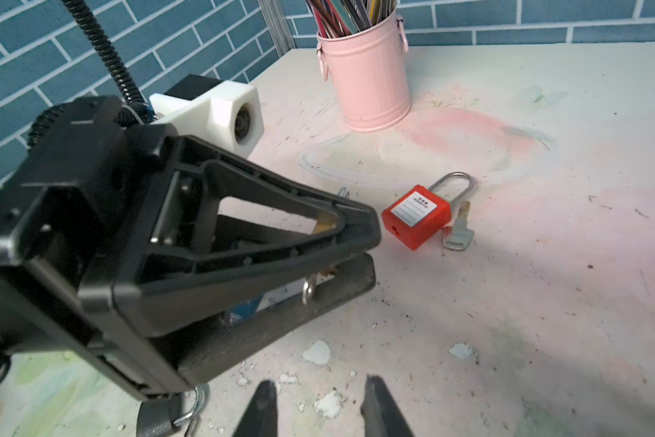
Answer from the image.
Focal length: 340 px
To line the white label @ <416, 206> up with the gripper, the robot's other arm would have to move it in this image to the left.
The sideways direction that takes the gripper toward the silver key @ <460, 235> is right.
